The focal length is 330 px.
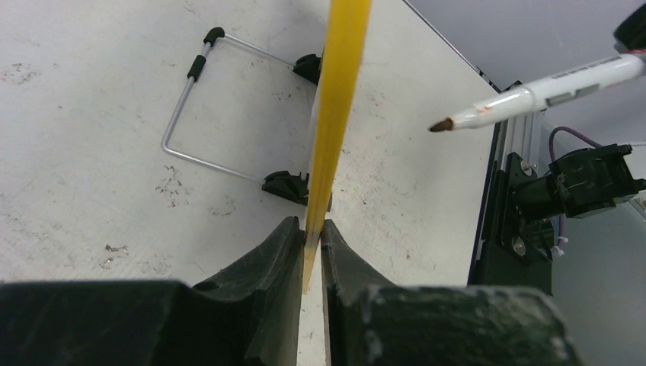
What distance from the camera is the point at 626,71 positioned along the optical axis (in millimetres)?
108

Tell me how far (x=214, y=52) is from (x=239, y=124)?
88 millimetres

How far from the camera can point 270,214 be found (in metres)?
0.32

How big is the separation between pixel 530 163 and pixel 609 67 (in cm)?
57.8

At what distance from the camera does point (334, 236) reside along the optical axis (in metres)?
0.12

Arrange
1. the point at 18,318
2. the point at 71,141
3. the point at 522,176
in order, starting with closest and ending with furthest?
the point at 18,318, the point at 71,141, the point at 522,176

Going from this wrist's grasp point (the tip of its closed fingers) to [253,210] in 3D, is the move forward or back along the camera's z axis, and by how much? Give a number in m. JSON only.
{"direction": "forward", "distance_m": 0.163}

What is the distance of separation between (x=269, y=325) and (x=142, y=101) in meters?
0.29

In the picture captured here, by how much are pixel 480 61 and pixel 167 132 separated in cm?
64.5

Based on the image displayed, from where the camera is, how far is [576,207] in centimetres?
43.2

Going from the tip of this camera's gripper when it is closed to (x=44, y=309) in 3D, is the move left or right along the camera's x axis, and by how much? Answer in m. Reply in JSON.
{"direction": "left", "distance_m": 0.023}

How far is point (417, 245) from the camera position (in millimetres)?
399

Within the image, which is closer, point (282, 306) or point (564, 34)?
point (282, 306)

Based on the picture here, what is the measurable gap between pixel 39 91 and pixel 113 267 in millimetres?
153

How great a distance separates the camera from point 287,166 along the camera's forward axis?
1.140ft

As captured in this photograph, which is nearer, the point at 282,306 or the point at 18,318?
the point at 18,318

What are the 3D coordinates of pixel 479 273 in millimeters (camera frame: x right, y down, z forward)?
(212, 115, 438)

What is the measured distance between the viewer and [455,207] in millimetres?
459

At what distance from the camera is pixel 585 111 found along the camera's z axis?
675 millimetres

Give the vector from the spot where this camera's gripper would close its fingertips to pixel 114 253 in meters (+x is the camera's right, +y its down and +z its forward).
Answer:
(-0.151, 0.033, 0.097)

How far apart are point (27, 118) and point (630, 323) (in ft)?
2.94

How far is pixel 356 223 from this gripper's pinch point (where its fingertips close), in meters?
0.22

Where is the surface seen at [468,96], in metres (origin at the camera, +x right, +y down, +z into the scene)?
(0.261, -0.160, 0.580)

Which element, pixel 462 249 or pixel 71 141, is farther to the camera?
pixel 462 249

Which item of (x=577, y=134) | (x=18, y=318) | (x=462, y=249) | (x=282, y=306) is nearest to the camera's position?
(x=18, y=318)

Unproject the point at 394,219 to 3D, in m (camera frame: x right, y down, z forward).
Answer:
(0.087, 0.038, 0.395)

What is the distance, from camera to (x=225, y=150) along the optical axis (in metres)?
0.32
